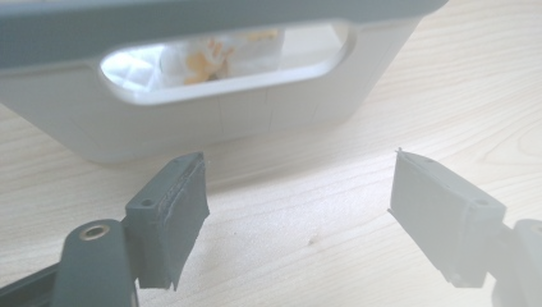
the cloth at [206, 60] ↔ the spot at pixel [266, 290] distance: 103 mm.
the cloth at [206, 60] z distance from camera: 117 mm.
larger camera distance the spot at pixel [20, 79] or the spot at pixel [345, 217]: The spot at pixel [345, 217].
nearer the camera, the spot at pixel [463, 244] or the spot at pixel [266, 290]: The spot at pixel [463, 244].
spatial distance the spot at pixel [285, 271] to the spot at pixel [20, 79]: 119 mm.
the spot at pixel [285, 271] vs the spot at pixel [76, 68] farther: The spot at pixel [285, 271].
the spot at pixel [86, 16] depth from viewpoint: 67 mm.
